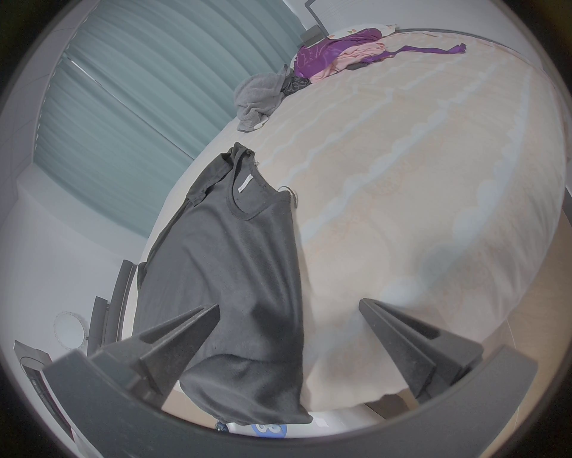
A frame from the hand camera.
### How far is the spot at [376, 296] from where the picture was taken?
7.2 cm.

### What's the depth of the spot at [400, 314] in this frame?
5.8 cm.

### Estimate the real-world distance between the spot at [376, 296] and the spot at [381, 167].
9.5 cm.

### Depth estimate for the spot at [252, 192], please.
19.8 cm.

### Does the spot at [381, 167] fall at a range of less than 20 cm from the camera? True or false?
True.

